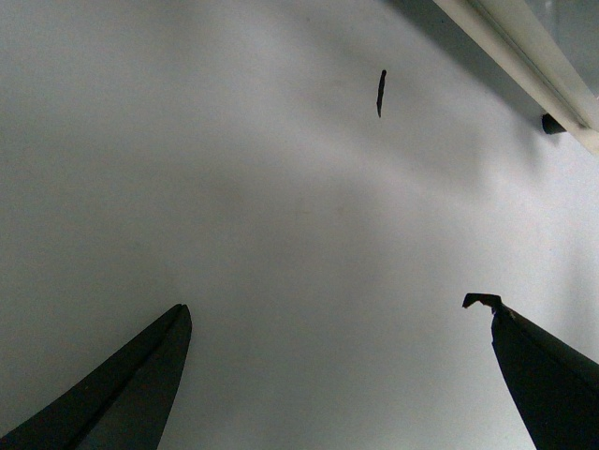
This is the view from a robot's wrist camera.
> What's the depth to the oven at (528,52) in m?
0.171 m
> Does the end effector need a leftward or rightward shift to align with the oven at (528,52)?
right
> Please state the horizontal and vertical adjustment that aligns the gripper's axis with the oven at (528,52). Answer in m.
right: 0.097 m, then up: 0.055 m
